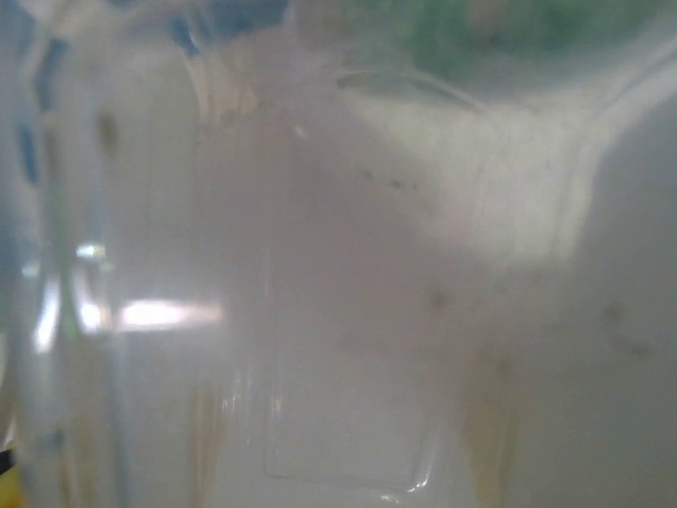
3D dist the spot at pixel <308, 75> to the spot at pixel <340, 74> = 14 mm.
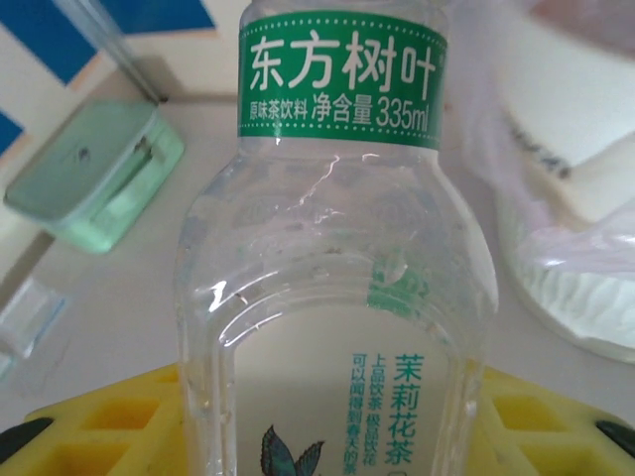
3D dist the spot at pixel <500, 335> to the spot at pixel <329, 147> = 366 mm.
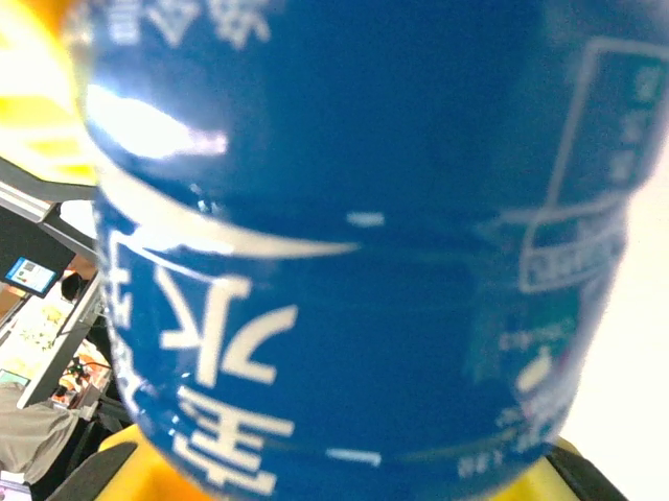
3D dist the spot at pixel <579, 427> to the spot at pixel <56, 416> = 3436 mm.
